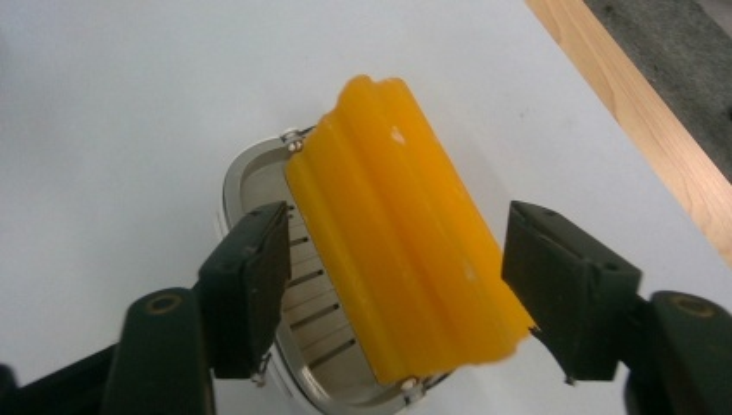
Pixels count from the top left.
Any idea how far the surface at [425, 374] is from the surface at [593, 153]? Answer in cm. Just the number. 17.9
Any idea how far the surface at [687, 135] is from the surface at [126, 159]? Answer in cm. Just the number. 36.7
Any idea how far the surface at [277, 185] is from the surface at [218, 199]? Answer in cm. Just the number. 5.6
